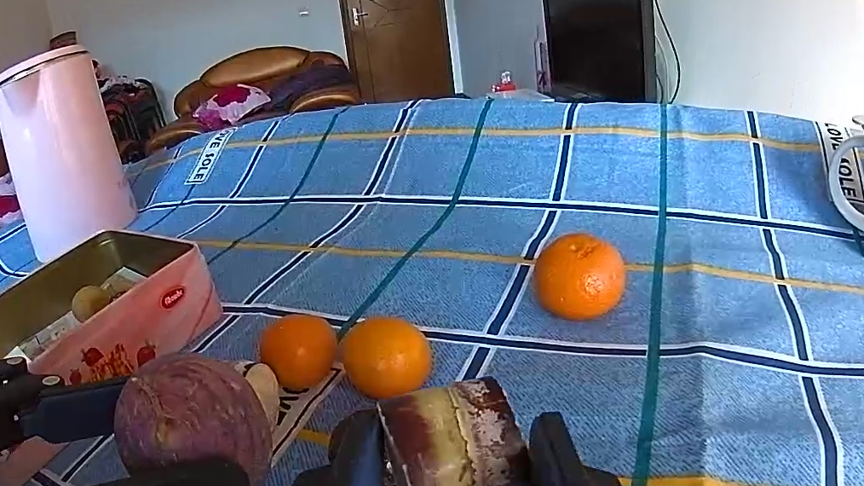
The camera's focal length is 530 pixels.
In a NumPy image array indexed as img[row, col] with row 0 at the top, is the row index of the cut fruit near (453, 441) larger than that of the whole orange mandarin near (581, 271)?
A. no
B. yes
B
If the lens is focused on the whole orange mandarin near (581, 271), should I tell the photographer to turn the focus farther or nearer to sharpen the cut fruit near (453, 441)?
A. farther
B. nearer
B
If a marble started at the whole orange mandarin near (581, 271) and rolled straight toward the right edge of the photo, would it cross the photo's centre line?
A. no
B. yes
A
